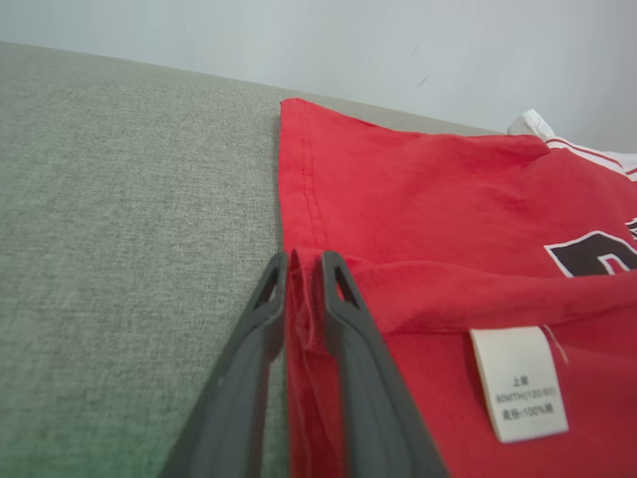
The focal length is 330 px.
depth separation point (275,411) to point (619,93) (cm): 47.5
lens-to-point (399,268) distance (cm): 11.8
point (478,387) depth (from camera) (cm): 10.4
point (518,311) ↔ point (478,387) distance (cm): 3.3
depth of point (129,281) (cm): 9.9
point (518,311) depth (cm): 11.8
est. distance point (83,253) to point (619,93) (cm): 80.1
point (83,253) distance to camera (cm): 10.1
